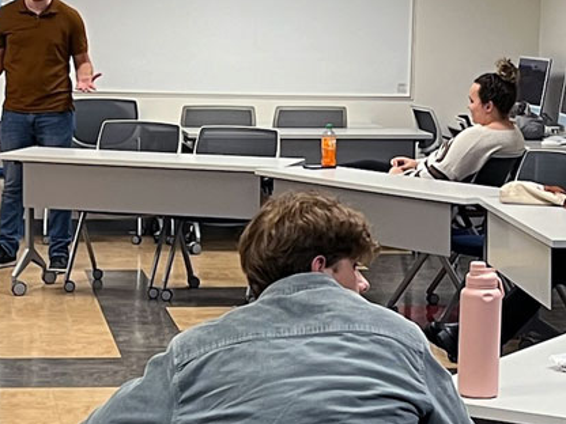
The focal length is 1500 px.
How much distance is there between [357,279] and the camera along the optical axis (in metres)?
2.52

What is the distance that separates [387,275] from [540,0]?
296 centimetres

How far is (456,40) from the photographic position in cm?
1035

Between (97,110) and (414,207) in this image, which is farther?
(97,110)

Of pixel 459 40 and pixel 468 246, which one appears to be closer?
pixel 468 246

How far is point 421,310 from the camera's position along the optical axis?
7.40 m

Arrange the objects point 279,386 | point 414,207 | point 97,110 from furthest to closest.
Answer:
point 97,110, point 414,207, point 279,386

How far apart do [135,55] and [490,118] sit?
361cm

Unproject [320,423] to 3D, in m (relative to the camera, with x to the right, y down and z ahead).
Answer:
(0.05, 0.31, 2.17)

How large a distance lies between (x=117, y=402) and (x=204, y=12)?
7.89 meters

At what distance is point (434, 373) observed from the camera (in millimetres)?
2274

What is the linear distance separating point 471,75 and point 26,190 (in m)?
4.01

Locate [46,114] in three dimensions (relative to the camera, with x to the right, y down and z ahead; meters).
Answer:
(-1.27, -0.52, 8.04)

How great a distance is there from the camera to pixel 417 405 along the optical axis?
2231 mm

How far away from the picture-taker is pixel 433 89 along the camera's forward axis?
10.3 meters

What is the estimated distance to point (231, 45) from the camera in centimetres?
1008

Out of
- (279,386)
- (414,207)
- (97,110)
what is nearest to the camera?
(279,386)

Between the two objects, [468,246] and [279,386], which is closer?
[279,386]

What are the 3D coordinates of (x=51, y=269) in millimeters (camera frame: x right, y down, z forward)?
(-1232, 307, 7944)

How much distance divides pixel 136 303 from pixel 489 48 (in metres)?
4.02

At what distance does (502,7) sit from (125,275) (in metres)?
3.68

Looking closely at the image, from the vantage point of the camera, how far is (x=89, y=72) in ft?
25.9

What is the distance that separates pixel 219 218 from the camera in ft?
23.7
